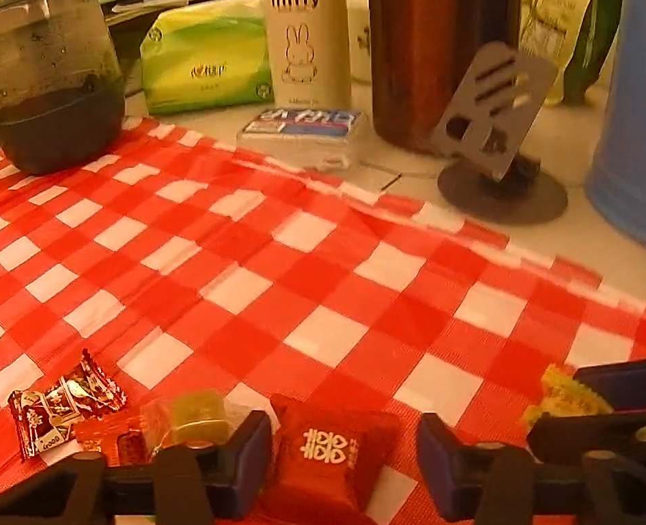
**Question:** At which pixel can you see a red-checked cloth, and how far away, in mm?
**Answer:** 235,276, 260 mm

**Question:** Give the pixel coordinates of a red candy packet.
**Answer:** 334,458

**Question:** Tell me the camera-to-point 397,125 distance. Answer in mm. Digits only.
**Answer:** 375

